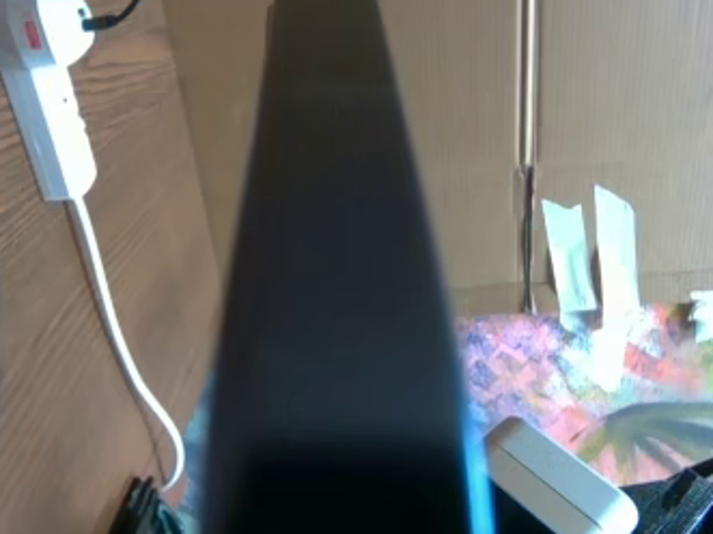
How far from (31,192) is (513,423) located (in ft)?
1.486

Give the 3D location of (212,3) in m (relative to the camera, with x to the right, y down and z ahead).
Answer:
(-0.176, -0.319, 0.861)

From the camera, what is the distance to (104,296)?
61.8cm

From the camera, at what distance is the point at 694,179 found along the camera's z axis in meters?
0.904

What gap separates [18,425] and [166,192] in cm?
39.3

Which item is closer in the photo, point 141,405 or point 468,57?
point 141,405

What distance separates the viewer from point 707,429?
106.1 centimetres

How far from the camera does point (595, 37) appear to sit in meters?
0.842

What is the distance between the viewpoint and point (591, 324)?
100.0cm

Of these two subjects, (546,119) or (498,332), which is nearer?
(546,119)

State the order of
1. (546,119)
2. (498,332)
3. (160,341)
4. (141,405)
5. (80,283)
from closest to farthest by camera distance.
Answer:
(80,283) < (141,405) < (160,341) < (546,119) < (498,332)

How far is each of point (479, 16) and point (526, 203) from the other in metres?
0.242

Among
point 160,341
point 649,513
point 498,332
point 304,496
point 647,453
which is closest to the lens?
point 304,496

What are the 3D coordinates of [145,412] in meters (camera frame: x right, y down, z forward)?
(-0.215, 0.148, 0.697)

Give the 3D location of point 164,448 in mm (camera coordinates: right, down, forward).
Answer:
(-208, 197, 740)

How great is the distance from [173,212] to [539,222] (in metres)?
0.472

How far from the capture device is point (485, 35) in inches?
33.38

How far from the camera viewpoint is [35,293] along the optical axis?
1.697 feet

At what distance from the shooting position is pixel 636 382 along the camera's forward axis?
1.036 metres

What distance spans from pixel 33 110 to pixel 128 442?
315 millimetres

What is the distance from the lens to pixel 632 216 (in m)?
0.929

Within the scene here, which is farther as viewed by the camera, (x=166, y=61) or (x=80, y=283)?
(x=166, y=61)

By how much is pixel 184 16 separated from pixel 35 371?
0.527 meters
